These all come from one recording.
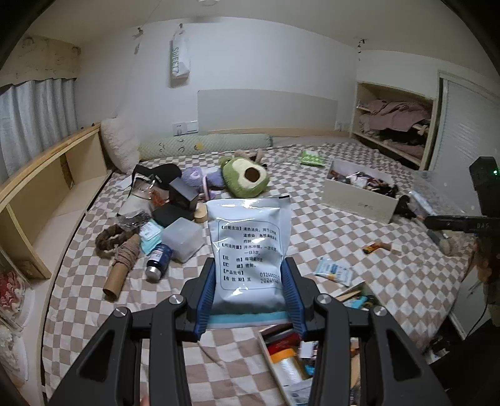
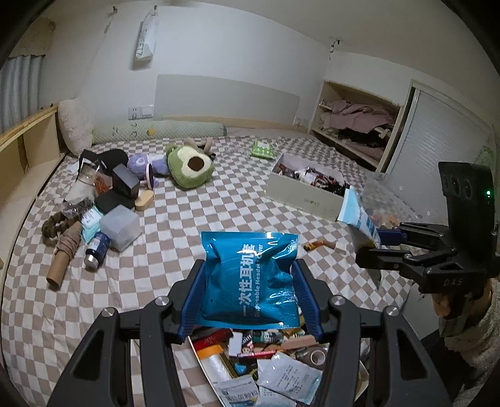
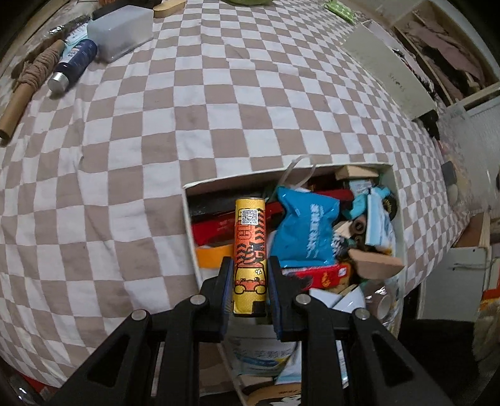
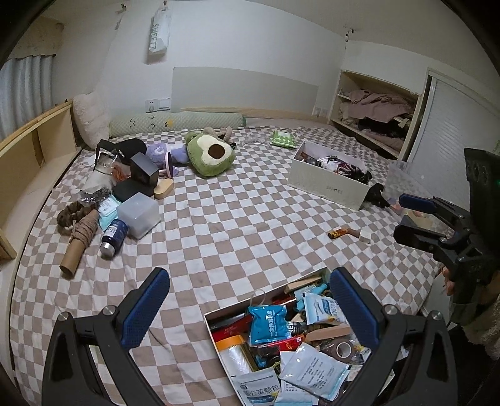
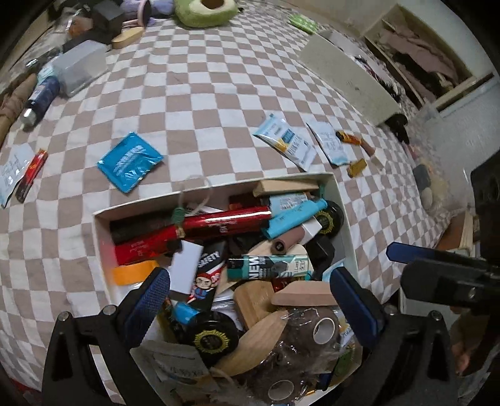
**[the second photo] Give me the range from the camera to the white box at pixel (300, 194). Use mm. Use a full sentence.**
The white box at pixel (300, 194) appears at a camera distance of 704 millimetres.

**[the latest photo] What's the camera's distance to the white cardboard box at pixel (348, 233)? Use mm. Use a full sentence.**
The depth of the white cardboard box at pixel (348, 233) is 224 millimetres.

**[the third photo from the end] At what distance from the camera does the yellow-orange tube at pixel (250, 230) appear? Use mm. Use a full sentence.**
The scene depth at the yellow-orange tube at pixel (250, 230) is 122 millimetres.

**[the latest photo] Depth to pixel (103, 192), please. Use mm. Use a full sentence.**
In camera coordinates, pixel (103, 192) has a depth of 177 millimetres.

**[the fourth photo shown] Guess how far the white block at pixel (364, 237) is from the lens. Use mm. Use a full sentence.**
The white block at pixel (364, 237) appears at a camera distance of 523 millimetres.

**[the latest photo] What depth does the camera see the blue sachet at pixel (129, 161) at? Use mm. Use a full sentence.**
Seen from the camera, the blue sachet at pixel (129, 161) lies at a depth of 185 millimetres.

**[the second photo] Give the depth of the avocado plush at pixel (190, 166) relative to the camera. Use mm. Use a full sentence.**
The distance between the lens and the avocado plush at pixel (190, 166) is 671 millimetres.

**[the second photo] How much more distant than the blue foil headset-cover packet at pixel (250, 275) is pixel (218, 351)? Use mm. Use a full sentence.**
From the viewpoint, pixel (218, 351) is farther than the blue foil headset-cover packet at pixel (250, 275) by approximately 151 millimetres.

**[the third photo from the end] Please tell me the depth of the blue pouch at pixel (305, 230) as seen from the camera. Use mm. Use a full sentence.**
From the lens, the blue pouch at pixel (305, 230) is about 152 millimetres away.

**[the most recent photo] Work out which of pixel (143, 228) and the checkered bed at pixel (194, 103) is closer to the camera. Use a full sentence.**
Looking at pixel (143, 228) and the checkered bed at pixel (194, 103), the camera sits closer to pixel (143, 228).

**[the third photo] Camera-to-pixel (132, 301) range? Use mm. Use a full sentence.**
The camera is separated from pixel (132, 301) by 139 millimetres.

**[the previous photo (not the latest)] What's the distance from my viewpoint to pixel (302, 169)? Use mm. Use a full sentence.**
Pixel (302, 169) lies at roughly 664 millimetres from the camera.

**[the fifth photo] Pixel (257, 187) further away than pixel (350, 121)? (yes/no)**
No

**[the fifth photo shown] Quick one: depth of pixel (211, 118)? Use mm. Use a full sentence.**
The distance from the camera to pixel (211, 118) comes out to 253 millimetres.

